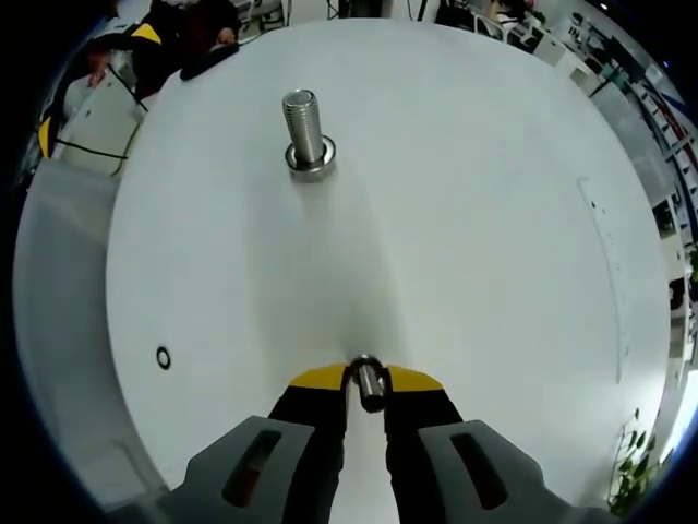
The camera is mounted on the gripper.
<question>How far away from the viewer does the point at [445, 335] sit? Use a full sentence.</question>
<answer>Measured from the camera, the point at [445, 335] is 13.6 cm away.</answer>
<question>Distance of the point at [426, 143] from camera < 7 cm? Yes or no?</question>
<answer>No.</answer>
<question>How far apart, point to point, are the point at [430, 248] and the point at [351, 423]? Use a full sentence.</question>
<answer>The distance from the point at [430, 248] to the point at [351, 423] is 12.5 cm.</answer>
